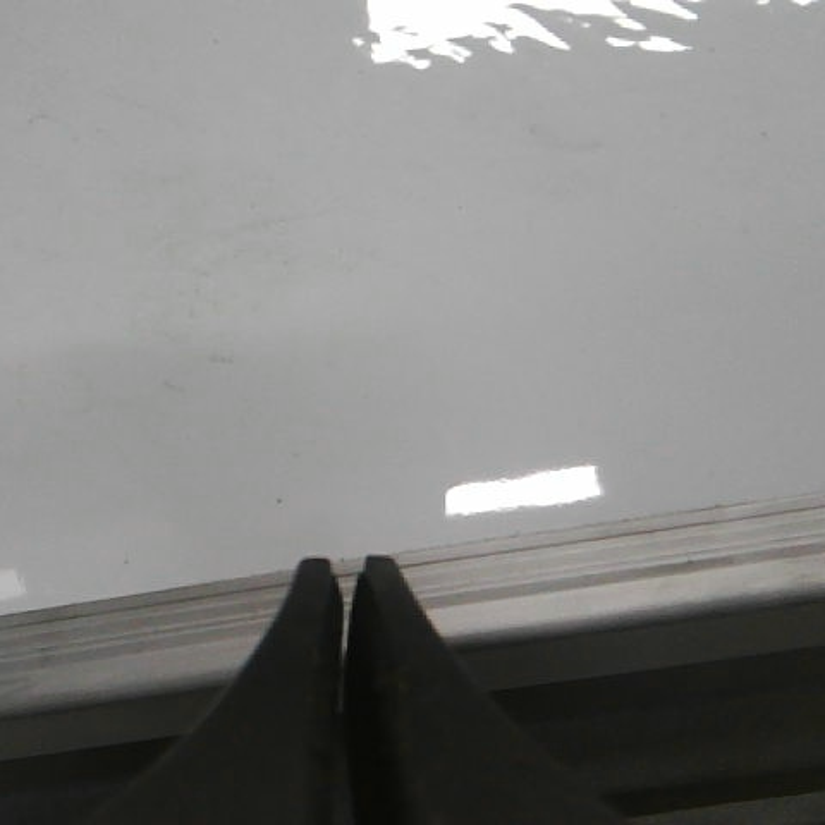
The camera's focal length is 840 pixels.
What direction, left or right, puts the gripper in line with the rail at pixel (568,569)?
right
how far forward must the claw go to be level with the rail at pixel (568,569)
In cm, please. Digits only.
5.2
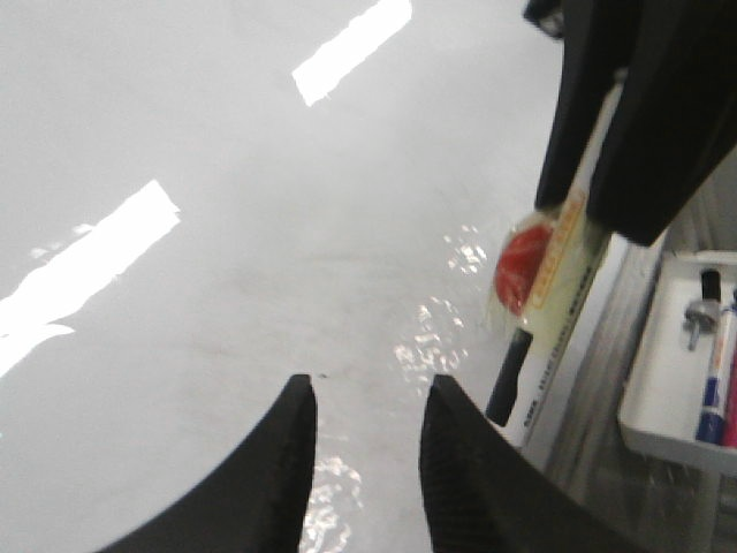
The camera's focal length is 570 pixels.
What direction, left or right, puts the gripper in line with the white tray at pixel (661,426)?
right
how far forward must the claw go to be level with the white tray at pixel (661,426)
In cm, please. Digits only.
24.9
